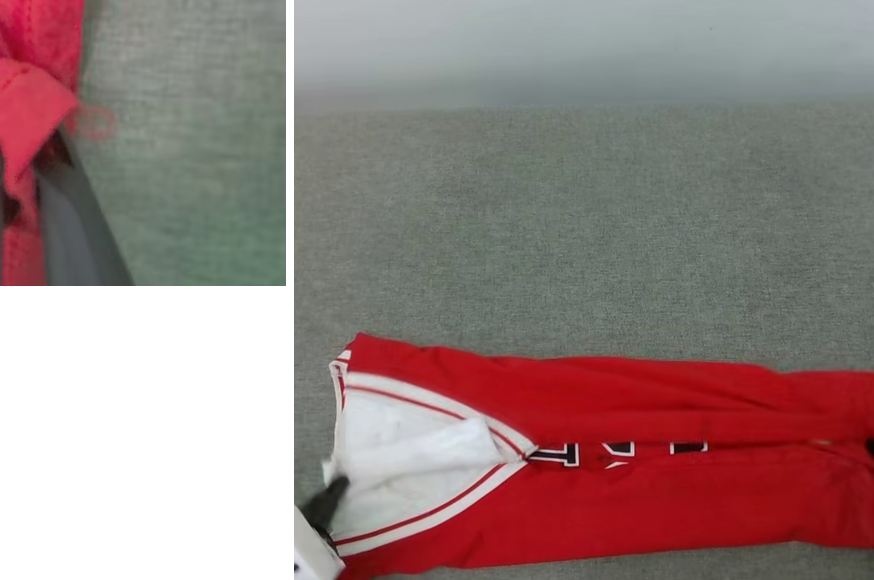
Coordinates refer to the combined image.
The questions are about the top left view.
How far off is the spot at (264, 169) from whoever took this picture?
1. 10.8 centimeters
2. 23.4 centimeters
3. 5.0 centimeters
1

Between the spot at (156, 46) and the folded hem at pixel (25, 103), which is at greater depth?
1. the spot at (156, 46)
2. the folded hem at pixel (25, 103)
1

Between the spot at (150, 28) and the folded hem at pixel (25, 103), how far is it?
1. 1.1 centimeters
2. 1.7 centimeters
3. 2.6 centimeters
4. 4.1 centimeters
4

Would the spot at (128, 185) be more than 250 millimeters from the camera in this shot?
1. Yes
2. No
2

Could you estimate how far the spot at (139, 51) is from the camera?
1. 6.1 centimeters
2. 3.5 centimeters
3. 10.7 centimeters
3

